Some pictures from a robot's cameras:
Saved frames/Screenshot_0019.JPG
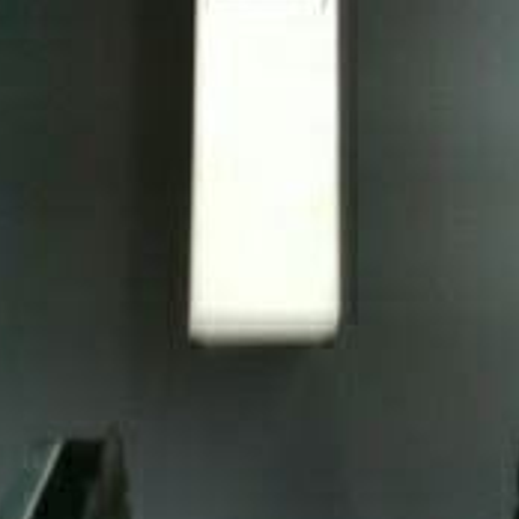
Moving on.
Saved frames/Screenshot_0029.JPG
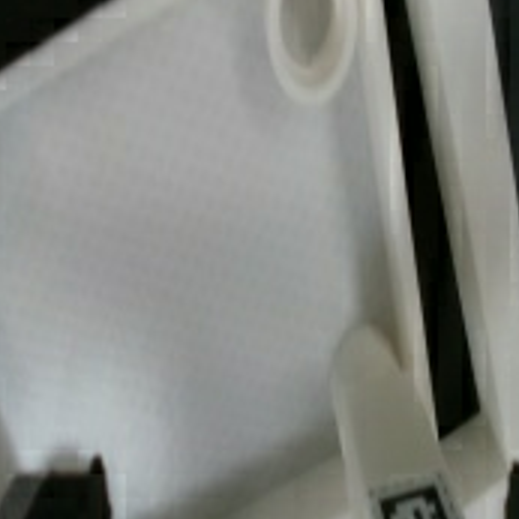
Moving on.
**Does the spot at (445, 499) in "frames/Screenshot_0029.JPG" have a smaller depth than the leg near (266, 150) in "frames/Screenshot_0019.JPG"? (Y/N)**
N

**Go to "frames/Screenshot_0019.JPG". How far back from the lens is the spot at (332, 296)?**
9.7cm

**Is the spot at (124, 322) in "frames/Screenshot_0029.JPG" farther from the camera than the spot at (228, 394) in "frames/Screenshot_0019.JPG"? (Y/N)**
Y

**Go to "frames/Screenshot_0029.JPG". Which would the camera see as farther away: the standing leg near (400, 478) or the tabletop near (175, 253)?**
the tabletop

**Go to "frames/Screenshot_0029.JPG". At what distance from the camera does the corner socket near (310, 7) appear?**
19.4cm

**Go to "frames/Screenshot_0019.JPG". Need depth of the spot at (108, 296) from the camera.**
12.9cm

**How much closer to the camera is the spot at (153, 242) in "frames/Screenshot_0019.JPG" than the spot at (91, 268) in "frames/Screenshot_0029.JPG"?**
8.7cm

